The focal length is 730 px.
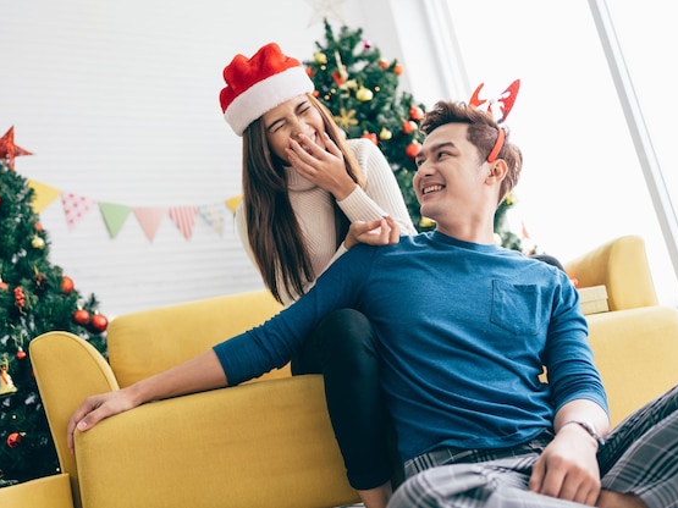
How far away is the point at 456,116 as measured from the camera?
1.65 meters

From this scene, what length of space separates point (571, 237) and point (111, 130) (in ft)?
7.74

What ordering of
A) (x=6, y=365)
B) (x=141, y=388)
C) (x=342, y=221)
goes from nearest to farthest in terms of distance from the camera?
1. (x=141, y=388)
2. (x=342, y=221)
3. (x=6, y=365)

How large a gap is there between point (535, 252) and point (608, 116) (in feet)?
2.27

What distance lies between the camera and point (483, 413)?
1265 mm

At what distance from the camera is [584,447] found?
109 centimetres

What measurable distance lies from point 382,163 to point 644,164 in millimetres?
1523

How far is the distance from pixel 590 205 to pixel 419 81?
1.34 metres

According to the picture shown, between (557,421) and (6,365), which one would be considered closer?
(557,421)

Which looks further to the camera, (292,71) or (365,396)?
(292,71)

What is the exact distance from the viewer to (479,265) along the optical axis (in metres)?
1.46

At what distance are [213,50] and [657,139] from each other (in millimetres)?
2306

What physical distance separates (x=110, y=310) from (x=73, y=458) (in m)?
1.77

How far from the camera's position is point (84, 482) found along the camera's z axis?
1494 mm

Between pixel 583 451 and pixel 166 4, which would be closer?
pixel 583 451

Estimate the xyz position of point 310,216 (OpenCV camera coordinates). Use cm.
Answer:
(-8, -10, 199)

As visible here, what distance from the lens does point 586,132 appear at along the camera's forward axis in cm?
347

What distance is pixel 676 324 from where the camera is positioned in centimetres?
196

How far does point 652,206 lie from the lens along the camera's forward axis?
10.2ft

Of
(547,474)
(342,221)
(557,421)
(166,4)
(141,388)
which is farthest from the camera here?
(166,4)

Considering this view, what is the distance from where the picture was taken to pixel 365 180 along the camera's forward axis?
80.2 inches

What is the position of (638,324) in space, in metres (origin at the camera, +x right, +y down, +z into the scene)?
(0.79, 0.18, 1.92)

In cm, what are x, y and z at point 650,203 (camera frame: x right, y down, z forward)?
(134, -22, 316)
